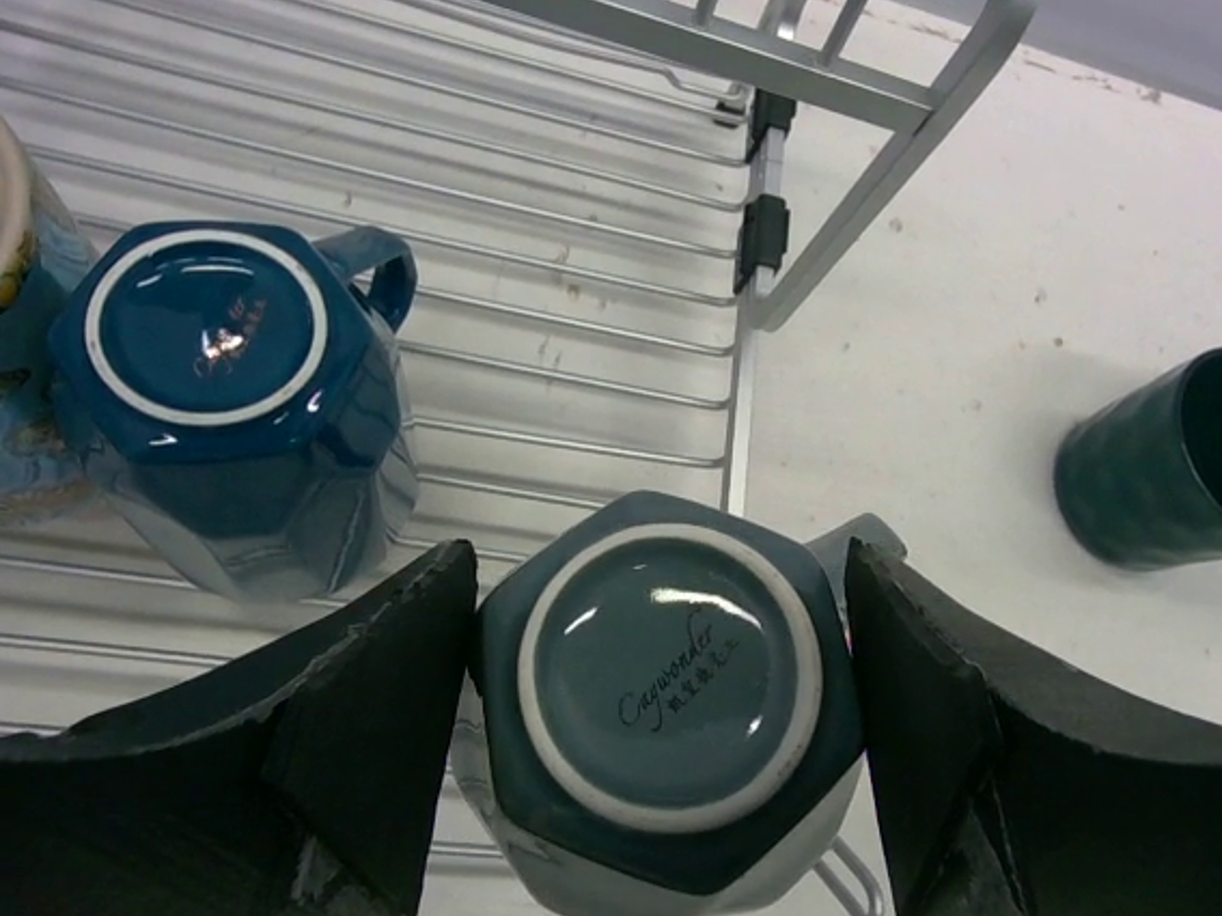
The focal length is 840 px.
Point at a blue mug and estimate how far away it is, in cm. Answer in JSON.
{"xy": [231, 391], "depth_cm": 17.4}
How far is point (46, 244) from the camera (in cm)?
18.4
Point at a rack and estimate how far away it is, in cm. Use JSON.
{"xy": [453, 95], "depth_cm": 39.2}
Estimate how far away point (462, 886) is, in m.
0.295
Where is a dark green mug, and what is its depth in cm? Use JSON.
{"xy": [1214, 462], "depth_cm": 40.7}
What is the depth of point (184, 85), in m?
0.357
